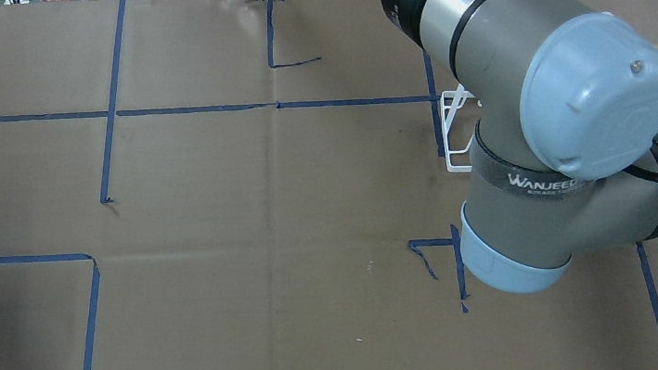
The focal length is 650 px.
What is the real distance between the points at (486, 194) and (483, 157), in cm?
2.5
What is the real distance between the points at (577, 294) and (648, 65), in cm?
58.1
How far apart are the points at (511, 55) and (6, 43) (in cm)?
93.6
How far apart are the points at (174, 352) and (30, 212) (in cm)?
30.9
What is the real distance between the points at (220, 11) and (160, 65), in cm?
13.9
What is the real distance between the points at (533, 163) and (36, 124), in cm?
80.9
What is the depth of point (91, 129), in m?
0.98
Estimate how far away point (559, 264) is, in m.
0.44
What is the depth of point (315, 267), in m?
0.87
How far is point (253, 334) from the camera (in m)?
0.84
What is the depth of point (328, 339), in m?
0.83
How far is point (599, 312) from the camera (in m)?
0.83
